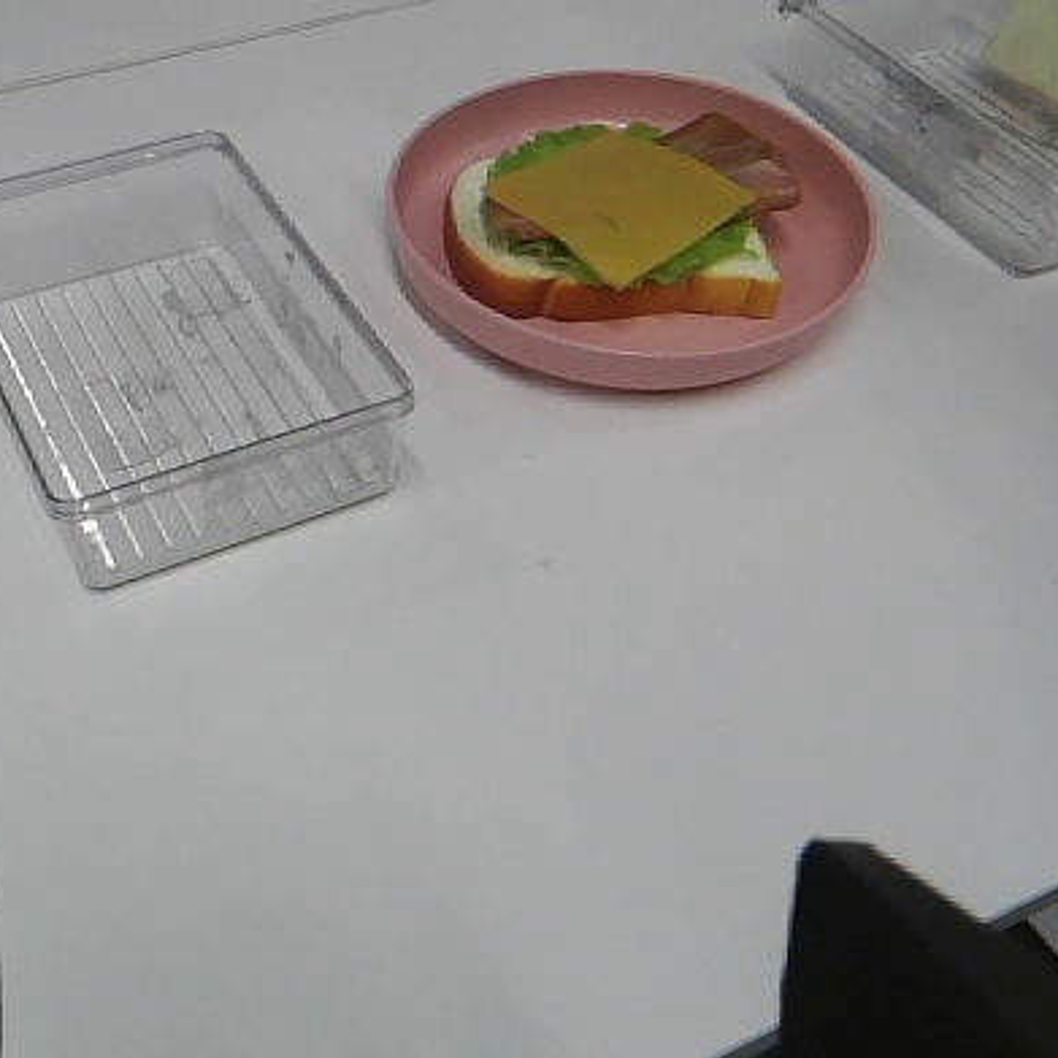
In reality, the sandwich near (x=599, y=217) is 135 mm wide.
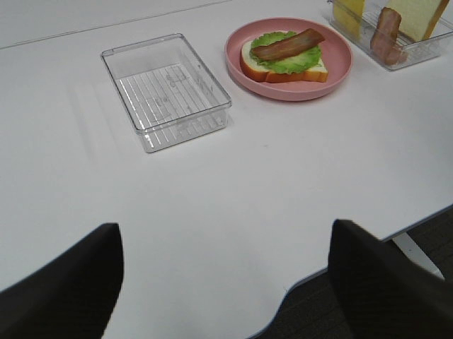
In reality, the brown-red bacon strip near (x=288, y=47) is 33 mm wide.
